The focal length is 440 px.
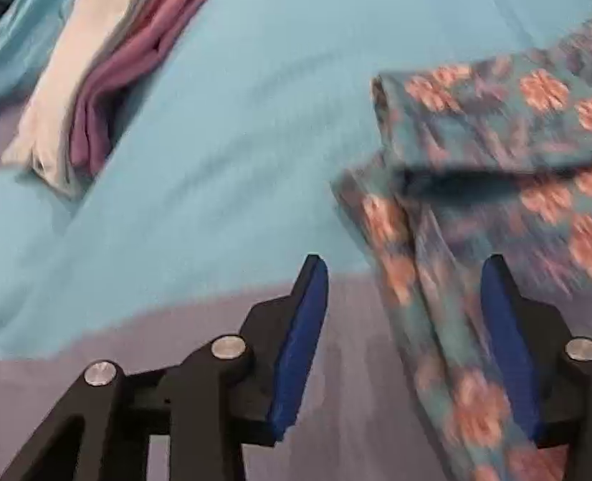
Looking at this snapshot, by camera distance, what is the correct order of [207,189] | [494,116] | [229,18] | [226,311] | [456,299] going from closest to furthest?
[456,299], [494,116], [226,311], [207,189], [229,18]

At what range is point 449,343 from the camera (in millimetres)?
123

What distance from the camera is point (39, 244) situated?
1.179ft

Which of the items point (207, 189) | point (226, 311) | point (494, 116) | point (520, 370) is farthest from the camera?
point (207, 189)

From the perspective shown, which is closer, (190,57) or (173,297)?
(173,297)

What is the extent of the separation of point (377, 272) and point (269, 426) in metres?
0.087

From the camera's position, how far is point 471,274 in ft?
0.422

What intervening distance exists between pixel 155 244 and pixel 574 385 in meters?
0.186

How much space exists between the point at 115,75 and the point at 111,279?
16.4 centimetres

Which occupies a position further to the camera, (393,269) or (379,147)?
(379,147)

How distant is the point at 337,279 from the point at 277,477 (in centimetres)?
7.7

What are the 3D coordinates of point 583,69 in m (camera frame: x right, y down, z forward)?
(0.121, -0.070, 0.148)

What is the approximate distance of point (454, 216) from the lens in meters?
0.140

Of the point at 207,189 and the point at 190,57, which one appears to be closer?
the point at 207,189

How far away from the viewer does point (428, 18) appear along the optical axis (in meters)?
0.205

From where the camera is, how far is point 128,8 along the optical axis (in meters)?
0.286

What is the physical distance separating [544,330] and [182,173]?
184 millimetres

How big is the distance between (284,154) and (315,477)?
13.3 cm

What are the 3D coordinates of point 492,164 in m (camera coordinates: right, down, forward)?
(0.065, -0.024, 0.135)

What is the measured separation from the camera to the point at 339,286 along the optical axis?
157 millimetres

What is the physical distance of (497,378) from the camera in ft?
0.369

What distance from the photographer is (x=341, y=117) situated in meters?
0.191

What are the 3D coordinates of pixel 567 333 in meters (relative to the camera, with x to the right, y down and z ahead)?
(0.055, 0.022, 0.079)
